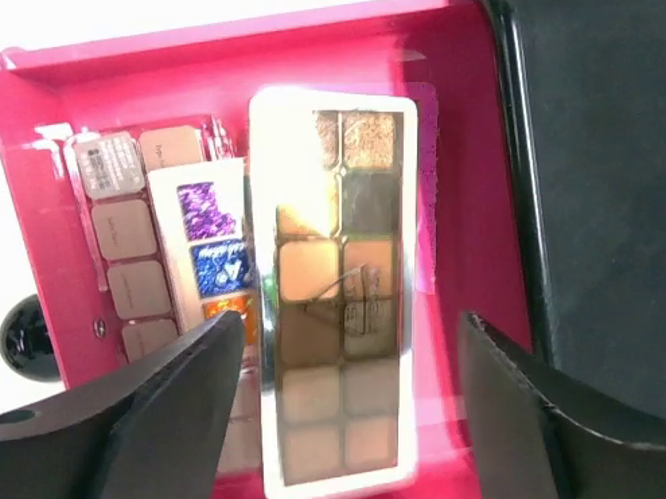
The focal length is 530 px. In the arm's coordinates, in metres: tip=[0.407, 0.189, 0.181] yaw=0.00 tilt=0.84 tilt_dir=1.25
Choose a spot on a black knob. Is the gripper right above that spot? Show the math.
Black knob: pixel (26, 347)
Where the gripper would land: (326, 307)
Offset right in the image ≈ -0.093 m
Offset up in the image ≈ -0.012 m
Image right, in the arm's axes = (cos(yaw), sin(yaw)) = (cos(0.00), sin(0.00)) = (1.000, 0.000)
Image up, in the arm's axes = (-sin(yaw), cos(yaw)) = (0.000, 1.000)
Move = offset right × image right + offset up × image up = -0.093 × (1.000, 0.000) + (-0.012) × (0.000, 1.000) = (-0.093, -0.012) m
Target = tip + move = (0.407, 0.189) + (-0.093, -0.012) = (0.314, 0.177) m
Distance to move = √((-0.093)² + (-0.012)²) = 0.094 m
Lined up (within 0.02 m)? 0.094 ≥ 0.02, so no
